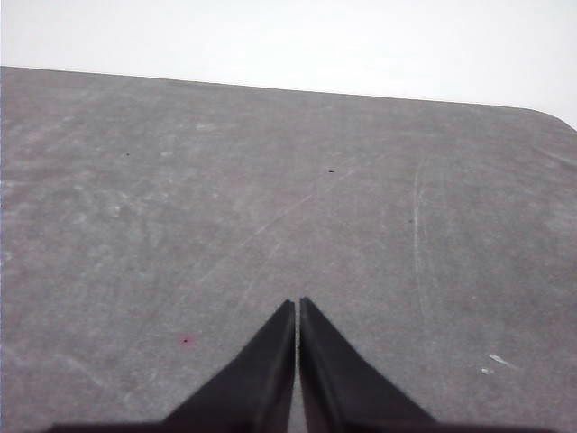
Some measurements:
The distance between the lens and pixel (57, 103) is 56.3 centimeters.
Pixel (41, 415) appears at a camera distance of 20.5 centimeters.
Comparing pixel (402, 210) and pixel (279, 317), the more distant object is pixel (402, 210).
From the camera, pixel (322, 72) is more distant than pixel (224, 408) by 60.2 centimeters.
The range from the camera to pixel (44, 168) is 41.3 centimeters.
